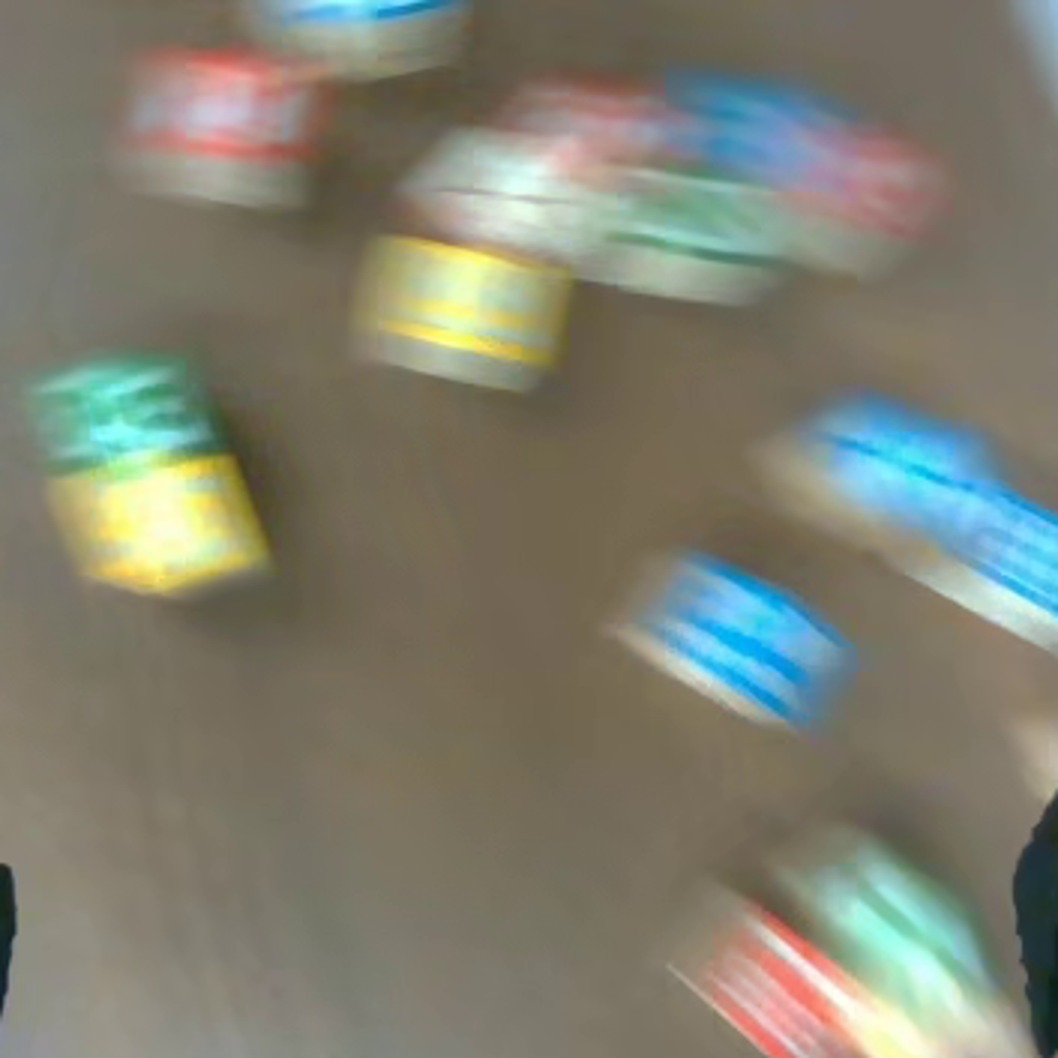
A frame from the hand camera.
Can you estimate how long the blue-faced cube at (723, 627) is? around 70 millimeters
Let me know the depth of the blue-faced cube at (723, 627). around 287 millimeters
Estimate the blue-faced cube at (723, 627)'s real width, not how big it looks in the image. around 38 millimeters
